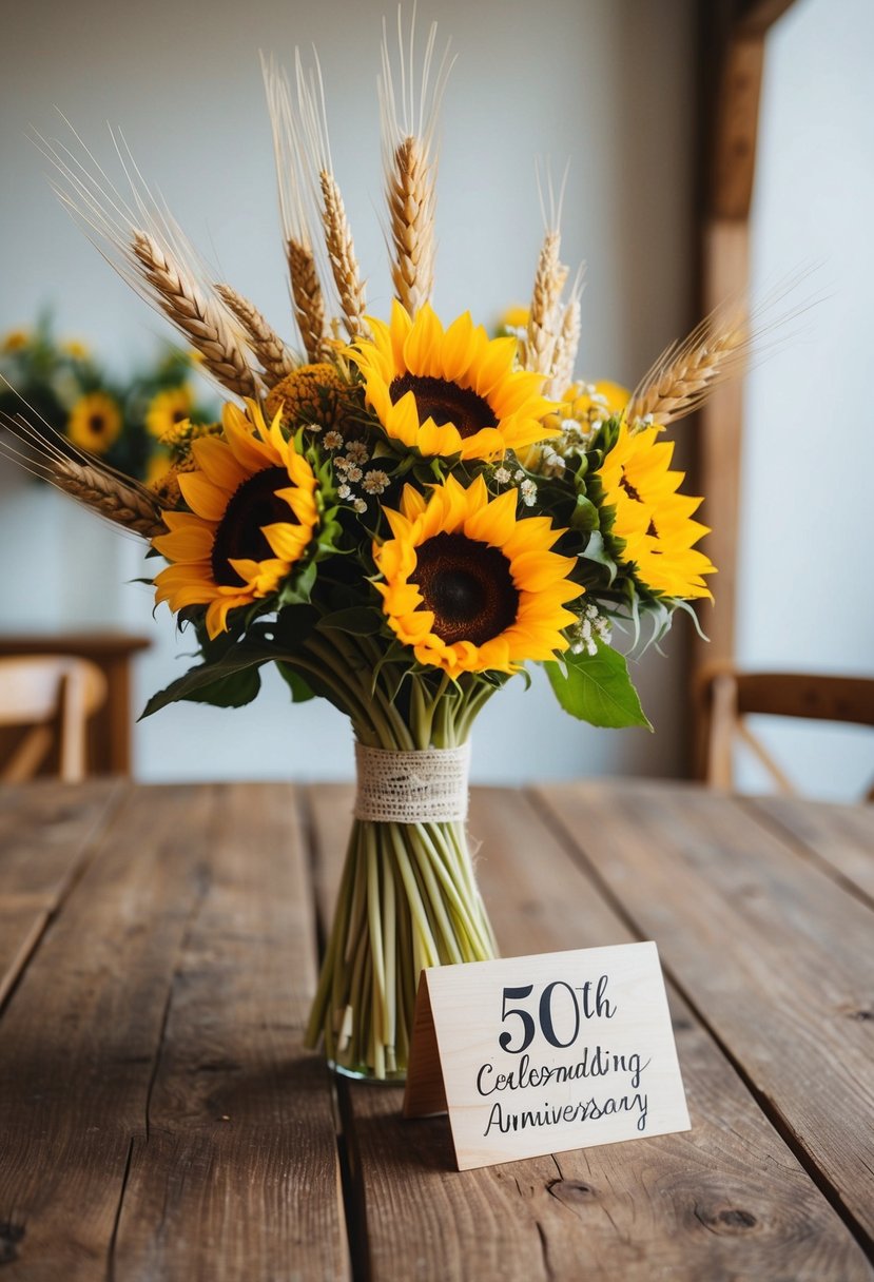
[request] Looking at this photo, what's the depth of the lace ribbon at (x=411, y=784)? Report lengths in centimeters. Tell me briefly.
[reply] About 99.8 centimeters.
[request] Can you tell if the dried wheat sprig at (x=410, y=159) is more than 190 centimeters away from the camera? True or false?
[reply] False
[request] does the wooden card stand at (x=545, y=1052) sit further than 56 centimeters away from the lens
True or false?
[reply] True
[request] Estimate depth: the wheat head at (x=411, y=224). Report lengths in centimeters. Answer in a sentence.
[reply] The depth is 96.1 centimeters.
[request] What depth would a depth sensor at the camera report for the sunflower at (x=237, y=520)? Report lengths in centimeters. Tell me briefly.
[reply] Maybe 92.1 centimeters.
[request] Any idea how far the dried wheat sprig at (x=410, y=159) is from the lace ribbon at (x=411, y=784)? Report lengths in centimeters. Answer in a sentence.
[reply] It comes to 33.2 centimeters.
